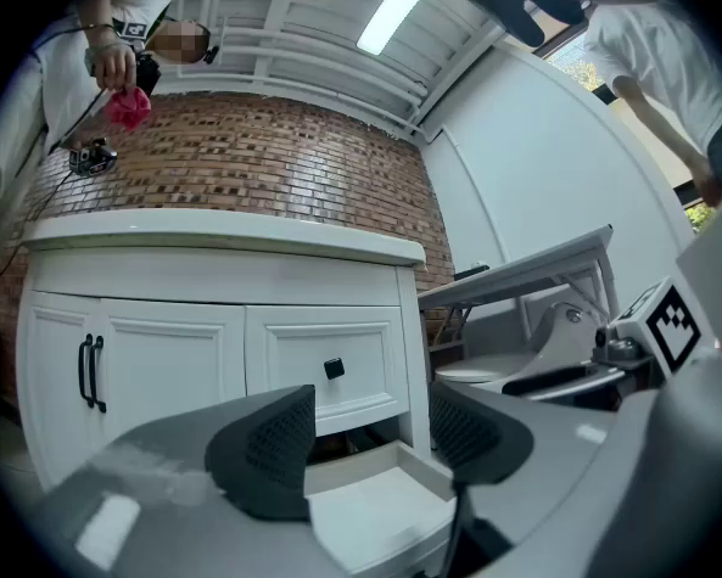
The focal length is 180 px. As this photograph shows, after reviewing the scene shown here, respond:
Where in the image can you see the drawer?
(382, 505)

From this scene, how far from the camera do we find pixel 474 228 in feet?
3.728

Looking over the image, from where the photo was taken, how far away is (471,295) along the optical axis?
0.593 meters

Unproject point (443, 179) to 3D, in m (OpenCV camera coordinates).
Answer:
(0.702, -0.940, 1.349)

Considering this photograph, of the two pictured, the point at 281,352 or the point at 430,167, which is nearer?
the point at 281,352

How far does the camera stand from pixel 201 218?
0.757 ft

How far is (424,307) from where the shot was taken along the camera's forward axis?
0.765 m

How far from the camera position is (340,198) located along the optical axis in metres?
0.990

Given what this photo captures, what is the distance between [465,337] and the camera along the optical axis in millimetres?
1032

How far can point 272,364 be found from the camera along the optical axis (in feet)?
0.859

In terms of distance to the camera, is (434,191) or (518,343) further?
(434,191)

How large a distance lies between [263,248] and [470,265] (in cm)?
127.5

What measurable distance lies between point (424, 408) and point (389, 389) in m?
0.106

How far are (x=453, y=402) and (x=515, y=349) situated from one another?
1120mm

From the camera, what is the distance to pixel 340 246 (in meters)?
0.323

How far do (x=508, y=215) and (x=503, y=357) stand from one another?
88.2 cm

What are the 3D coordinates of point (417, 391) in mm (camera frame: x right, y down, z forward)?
(117, 217, 350)
